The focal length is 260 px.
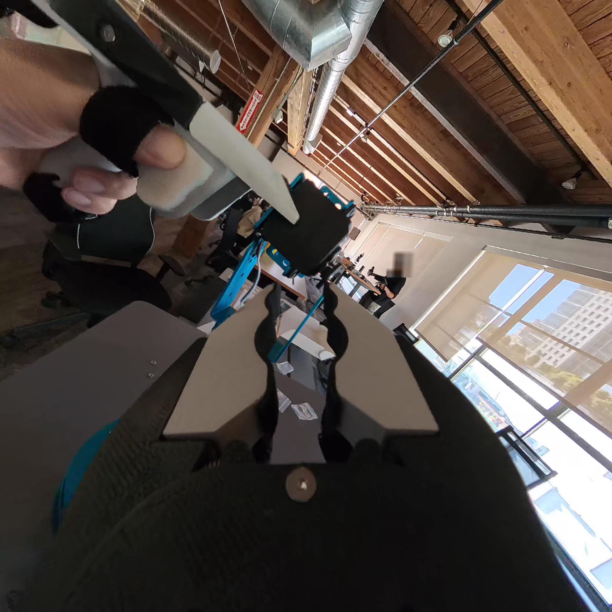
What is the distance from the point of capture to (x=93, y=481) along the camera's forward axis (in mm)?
54

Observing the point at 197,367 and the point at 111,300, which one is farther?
the point at 111,300

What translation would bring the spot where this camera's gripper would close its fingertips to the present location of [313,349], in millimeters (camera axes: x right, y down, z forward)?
(44, 259, 1288)

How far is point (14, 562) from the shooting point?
0.190m

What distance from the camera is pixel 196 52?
4583mm

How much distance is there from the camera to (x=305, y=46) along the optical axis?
6.945 ft

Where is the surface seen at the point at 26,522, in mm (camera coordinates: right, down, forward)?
(-226, 175, 208)

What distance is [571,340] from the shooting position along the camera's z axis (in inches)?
119.94

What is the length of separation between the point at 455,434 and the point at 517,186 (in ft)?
14.167

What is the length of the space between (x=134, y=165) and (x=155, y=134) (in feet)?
0.066

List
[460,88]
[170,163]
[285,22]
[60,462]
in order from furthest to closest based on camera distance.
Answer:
[460,88] > [285,22] > [60,462] > [170,163]

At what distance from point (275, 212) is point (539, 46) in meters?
2.962

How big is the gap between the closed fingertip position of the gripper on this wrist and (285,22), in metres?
2.916

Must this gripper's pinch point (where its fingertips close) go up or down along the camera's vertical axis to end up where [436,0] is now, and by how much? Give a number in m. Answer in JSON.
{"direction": "up", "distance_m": 2.652}

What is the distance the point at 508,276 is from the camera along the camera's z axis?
4053mm

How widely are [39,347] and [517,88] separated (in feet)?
13.757

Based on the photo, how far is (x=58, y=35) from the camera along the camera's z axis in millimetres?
2098

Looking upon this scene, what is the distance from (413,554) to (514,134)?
4.270 metres

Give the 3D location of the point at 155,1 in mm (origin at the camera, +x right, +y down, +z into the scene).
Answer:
(-2621, -5316, 4477)

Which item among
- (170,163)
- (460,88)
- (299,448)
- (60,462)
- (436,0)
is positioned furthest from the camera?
(460,88)

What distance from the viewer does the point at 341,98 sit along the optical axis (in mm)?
4215

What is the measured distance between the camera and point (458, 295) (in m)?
4.719

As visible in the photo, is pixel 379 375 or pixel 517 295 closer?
pixel 379 375

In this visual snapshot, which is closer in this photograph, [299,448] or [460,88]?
[299,448]

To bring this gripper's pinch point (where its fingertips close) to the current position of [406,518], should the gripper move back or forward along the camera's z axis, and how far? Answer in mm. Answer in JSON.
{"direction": "back", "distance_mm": 108}

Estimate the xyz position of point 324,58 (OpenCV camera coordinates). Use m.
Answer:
(0.161, -2.213, 2.299)

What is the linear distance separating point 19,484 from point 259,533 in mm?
320
